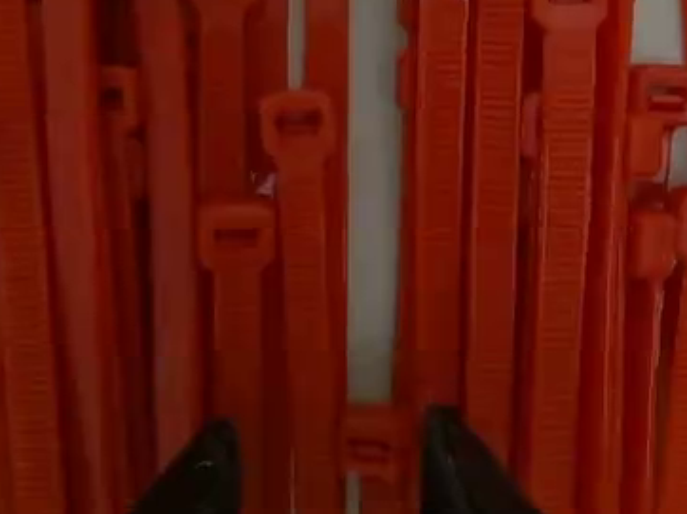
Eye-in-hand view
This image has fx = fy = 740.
> Check whether the strap located at (298, 118) sits less than 100mm away from the jaw tips. Return a boolean.
true
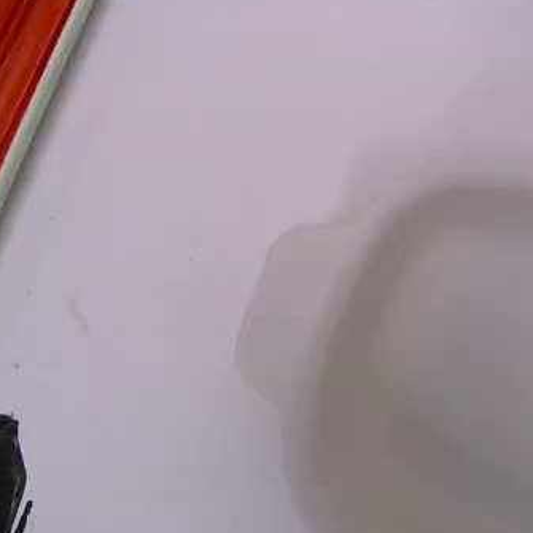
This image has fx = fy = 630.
> Check whether the shallow white plastic dish located at (452, 344) sits less than 90mm away from the jaw tips. Return a boolean.
false
